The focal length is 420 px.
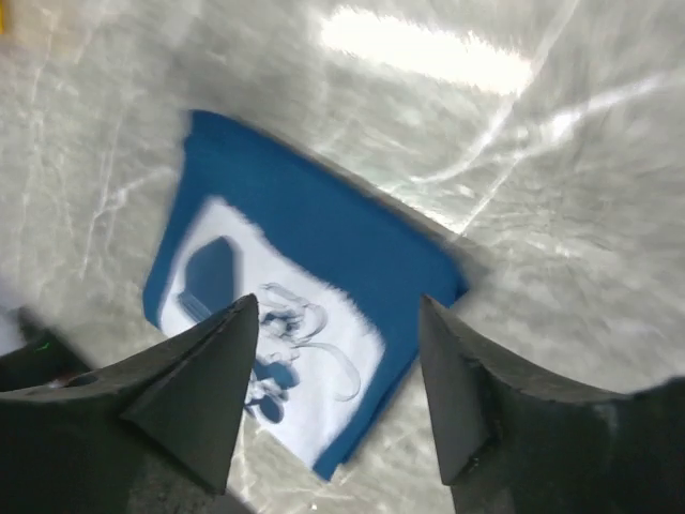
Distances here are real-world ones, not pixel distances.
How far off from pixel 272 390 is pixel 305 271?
0.105m

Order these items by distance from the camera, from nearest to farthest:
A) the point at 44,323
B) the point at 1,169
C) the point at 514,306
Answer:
the point at 514,306 < the point at 1,169 < the point at 44,323

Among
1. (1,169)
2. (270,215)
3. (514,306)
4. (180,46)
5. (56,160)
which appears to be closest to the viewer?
(514,306)

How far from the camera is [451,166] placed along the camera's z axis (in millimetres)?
240

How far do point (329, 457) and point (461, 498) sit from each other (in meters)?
0.251

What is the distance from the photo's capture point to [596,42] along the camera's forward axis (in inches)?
7.52

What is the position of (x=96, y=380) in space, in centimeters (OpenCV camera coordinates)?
(-4.7, 2.3, 7.6)

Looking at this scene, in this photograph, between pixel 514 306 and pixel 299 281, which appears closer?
pixel 514 306

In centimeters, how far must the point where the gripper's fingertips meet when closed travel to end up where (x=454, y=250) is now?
12.3

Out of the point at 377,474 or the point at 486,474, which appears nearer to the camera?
the point at 486,474

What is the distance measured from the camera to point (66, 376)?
0.563 metres

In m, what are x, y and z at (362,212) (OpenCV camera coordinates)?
(0.007, -0.026, 0.262)

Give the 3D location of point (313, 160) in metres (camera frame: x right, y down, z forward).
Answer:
(-0.026, -0.064, 0.286)

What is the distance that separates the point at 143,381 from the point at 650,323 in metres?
0.229

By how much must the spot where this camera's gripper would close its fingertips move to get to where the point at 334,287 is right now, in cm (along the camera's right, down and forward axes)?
(-0.6, 0.3, 13.1)

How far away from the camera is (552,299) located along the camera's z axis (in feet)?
0.750

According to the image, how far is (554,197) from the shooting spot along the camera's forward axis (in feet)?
0.709

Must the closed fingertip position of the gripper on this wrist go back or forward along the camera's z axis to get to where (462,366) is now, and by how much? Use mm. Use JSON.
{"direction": "back", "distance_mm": 62}

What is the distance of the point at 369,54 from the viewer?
24.8 cm

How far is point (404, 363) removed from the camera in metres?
0.266

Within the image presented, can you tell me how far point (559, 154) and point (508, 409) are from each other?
0.184m

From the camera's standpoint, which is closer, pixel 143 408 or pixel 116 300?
pixel 143 408

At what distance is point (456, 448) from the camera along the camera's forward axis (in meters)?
0.094

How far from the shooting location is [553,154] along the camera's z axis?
0.693 ft

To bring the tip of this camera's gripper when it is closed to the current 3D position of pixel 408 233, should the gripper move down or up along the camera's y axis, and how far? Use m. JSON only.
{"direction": "up", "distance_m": 0.031}

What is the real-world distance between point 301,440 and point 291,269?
0.138 meters

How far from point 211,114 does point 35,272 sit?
42.9cm
